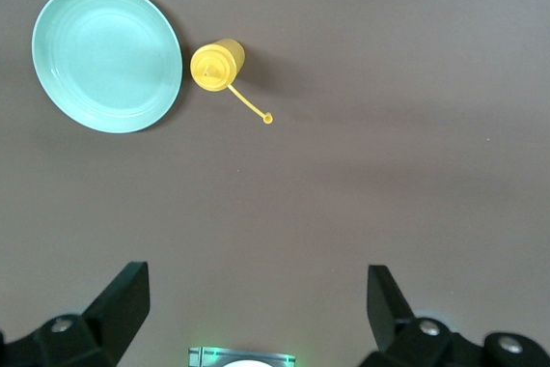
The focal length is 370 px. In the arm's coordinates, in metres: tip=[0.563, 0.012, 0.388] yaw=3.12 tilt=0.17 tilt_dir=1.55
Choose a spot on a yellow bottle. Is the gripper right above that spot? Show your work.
Yellow bottle: at (218, 62)
Going straight down, the gripper lands at: (275, 101)
Gap right in the image ≈ -0.054 m
Gap up in the image ≈ 0.070 m
Image right, in the arm's axes = (cos(yaw), sin(yaw)) = (cos(3.12), sin(3.12)) = (-1.000, 0.022)
Image up, in the arm's axes = (-sin(yaw), cos(yaw)) = (-0.022, -1.000)
Move = gap right × image right + gap up × image up = -0.054 × (-1.000, 0.022) + 0.070 × (-0.022, -1.000) = (0.052, -0.071) m
Goal = tip + move = (0.563, 0.012) + (0.052, -0.071) = (0.615, -0.059) m
Length of the move = √(0.052² + (-0.071)²) = 0.088 m
Lined up (within 0.02 m)? 0.088 ≥ 0.02, so no
